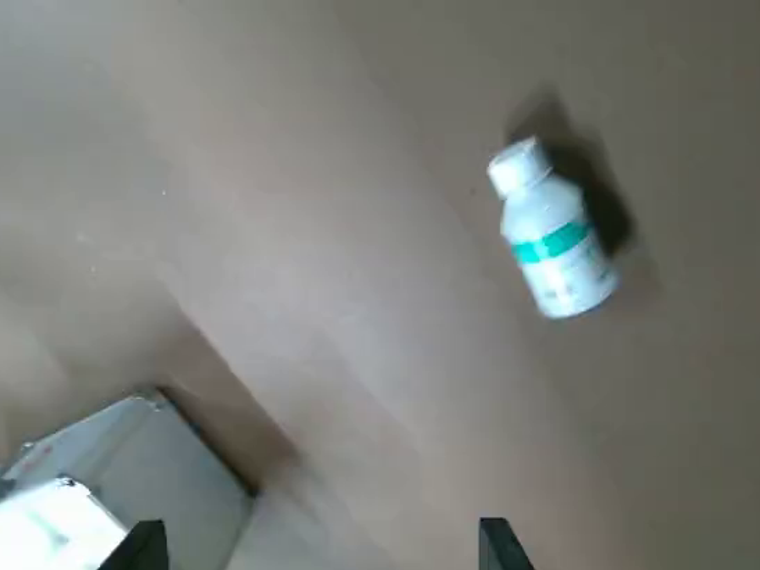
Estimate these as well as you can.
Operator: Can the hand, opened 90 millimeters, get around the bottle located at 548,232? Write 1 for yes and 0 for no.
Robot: 1
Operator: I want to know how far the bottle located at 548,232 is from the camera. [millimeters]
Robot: 298
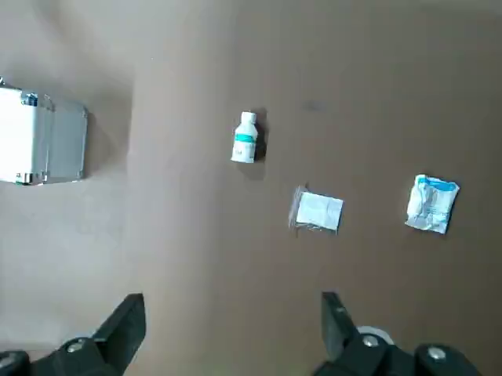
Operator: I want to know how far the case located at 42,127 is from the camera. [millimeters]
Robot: 520
